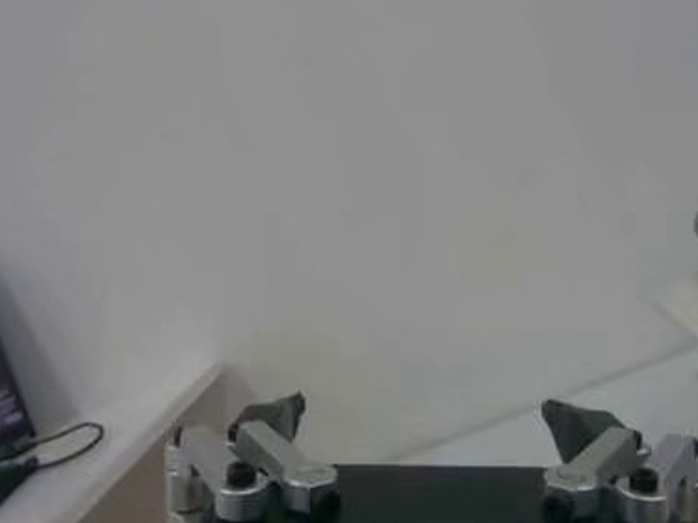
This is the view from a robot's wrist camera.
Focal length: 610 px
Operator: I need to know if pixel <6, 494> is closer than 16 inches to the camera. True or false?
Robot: False.
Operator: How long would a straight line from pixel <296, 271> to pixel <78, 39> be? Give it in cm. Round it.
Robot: approx 37 centimetres
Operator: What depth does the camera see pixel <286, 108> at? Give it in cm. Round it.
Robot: It's about 71 centimetres away.
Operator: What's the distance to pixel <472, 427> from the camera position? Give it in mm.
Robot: Somewhere near 745 millimetres.
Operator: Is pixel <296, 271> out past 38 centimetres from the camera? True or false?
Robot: True.
